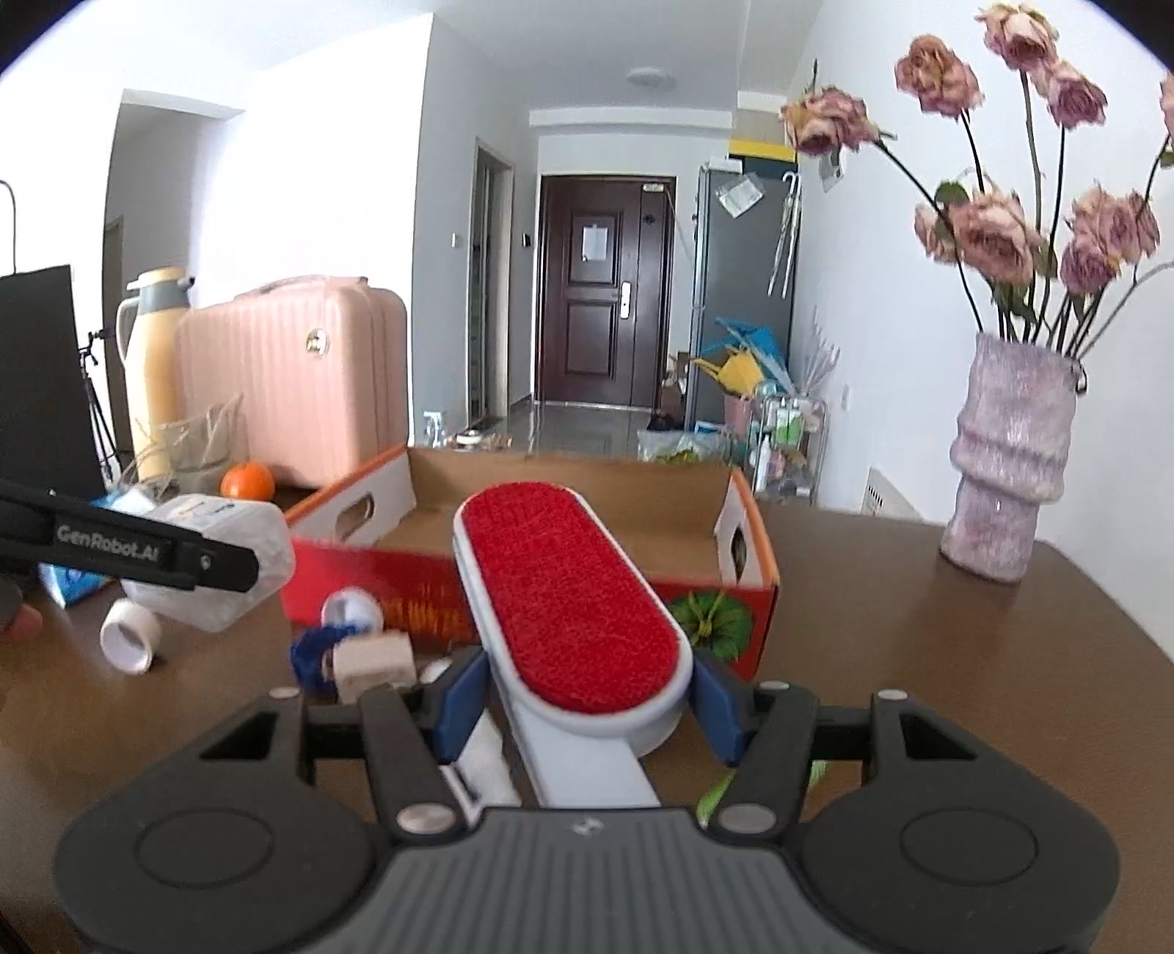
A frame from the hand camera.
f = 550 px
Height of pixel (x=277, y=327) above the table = 19.8 cm
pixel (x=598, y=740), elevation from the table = 13.1 cm
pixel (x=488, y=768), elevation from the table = 2.3 cm
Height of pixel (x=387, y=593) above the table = 4.0 cm
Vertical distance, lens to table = 21.8 cm
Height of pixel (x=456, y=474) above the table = 4.0 cm
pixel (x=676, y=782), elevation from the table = 0.0 cm
